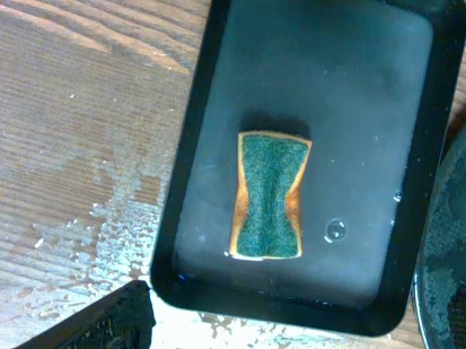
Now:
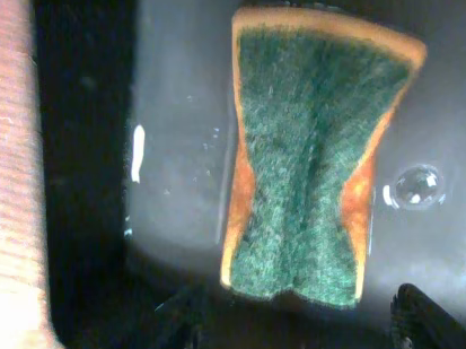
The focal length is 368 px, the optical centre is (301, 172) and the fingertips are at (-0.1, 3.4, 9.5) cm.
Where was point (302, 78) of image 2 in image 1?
[266, 152]
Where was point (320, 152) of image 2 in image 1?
[275, 182]
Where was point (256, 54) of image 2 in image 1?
[249, 143]
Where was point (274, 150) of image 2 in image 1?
[256, 181]
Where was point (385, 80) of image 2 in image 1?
[298, 151]
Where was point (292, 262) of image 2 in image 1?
[266, 240]
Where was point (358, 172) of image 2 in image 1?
[292, 192]
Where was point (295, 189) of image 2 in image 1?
[266, 198]
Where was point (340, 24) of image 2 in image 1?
[280, 134]
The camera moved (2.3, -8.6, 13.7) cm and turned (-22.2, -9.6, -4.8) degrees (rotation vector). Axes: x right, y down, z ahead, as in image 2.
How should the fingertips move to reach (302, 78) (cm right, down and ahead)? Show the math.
In image 1: (266, 152)
Lens distortion: small
Corrected for the turn = (266, 152) rotated by (22.2, 9.6, 4.8) degrees = (337, -3)
Shift in y = -3 - 78 = -81 px
Pixels from centre = -3 - 172 = -175 px
Depth = (focal length * move down - pixels from centre * move ahead) / shift = (368 * (-8.6) - (-175) * 13.7) / (-81) = (-3164.8 - (-2397.5)) / (-81) = -767.3 / (-81) = 9.5 cm
Right of the camera = (x - centre x) * depth / focal length = (302 - 301) * 9.5 / 368 = 0.0 cm
Down from the camera = (y - centre y) * depth / focal length = (78 - 172) * 9.5 / 368 = -2.4 cm
From the fingertips = (right, down, depth) - fingertips = (0.0, -2.4, 9.5) - (-0.1, 3.4, 9.5) = (0.1, -5.8, 0.0) cm
Between the fingers? no
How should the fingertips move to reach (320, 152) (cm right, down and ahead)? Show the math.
In image 1: (275, 182)
Lens distortion: small
Corrected for the turn = (275, 182) rotated by (22.2, 9.6, 4.8) degrees = (343, 33)
Shift in y = 33 - 152 = -119 px
Pixels from centre = 33 - 172 = -139 px
Depth = (focal length * move down - pixels from centre * move ahead) / shift = (368 * (-8.6) - (-139) * 13.7) / (-119) = (-3164.8 - (-1904.3)) / (-119) = -1260.5 / (-119) = 10.6 cm
Right of the camera = (x - centre x) * depth / focal length = (320 - 301) * 10.6 / 368 = 0.5 cm
Down from the camera = (y - centre y) * depth / focal length = (152 - 172) * 10.6 / 368 = -0.6 cm
From the fingertips = (right, down, depth) - fingertips = (0.5, -0.6, 10.6) - (-0.1, 3.4, 9.5) = (0.6, -4.0, 1.1) cm
Between the fingers? no
